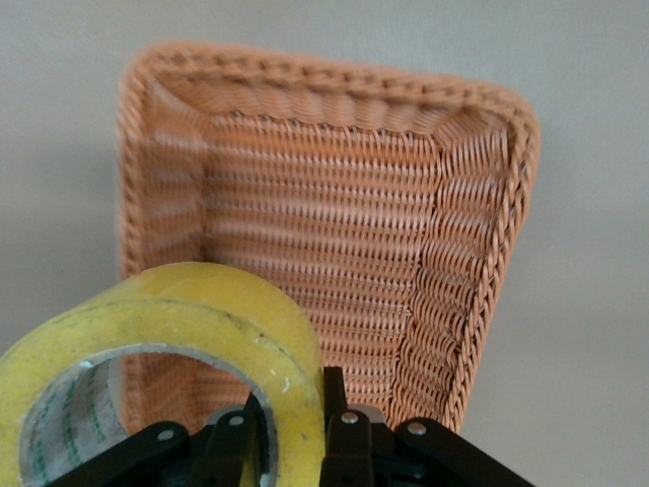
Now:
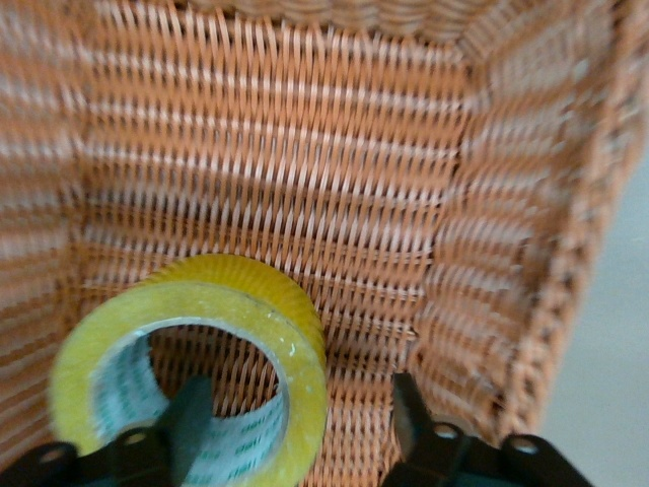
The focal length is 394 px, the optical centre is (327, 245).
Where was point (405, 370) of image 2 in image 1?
[405, 334]
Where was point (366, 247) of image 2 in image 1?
[379, 258]
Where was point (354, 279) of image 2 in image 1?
[371, 278]
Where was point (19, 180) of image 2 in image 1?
[169, 228]
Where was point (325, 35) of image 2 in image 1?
[351, 132]
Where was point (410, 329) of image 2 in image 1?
[407, 308]
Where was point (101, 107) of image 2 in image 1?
[214, 177]
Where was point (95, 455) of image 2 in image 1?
on the gripper
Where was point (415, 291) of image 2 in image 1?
[410, 285]
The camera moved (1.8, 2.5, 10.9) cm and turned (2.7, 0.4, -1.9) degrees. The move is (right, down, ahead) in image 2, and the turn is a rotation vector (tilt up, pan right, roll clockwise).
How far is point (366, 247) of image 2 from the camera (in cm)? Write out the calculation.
Same point in image 1: (379, 258)
Lens distortion: small
Without the rotation = (379, 258) rotated by (-2.7, -0.4, 1.9) degrees = (376, 278)
Parallax in y = 278 - 247 = 31 px
Pixels from centre = 278 - 245 = 33 px
Depth = (focal length * move down - pixels from centre * move ahead) / parallax = (394 * 2.5 - 33 * 10.9) / 31 = (985 - 359.7) / 31 = 625.3 / 31 = 20.2 cm
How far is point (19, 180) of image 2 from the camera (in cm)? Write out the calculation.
Same point in image 1: (169, 228)
Lens distortion: small
Without the rotation = (169, 228) rotated by (-2.7, -0.4, 1.9) degrees = (166, 241)
Parallax in x = 166 - 19 = 147 px
Pixels from centre = 166 - 327 = -161 px
Depth = (focal length * move right - pixels from centre * move ahead) / parallax = (394 * 1.8 - (-161) * 10.9) / 147 = (709.2 - (-1754.9)) / 147 = 2464.1 / 147 = 16.8 cm
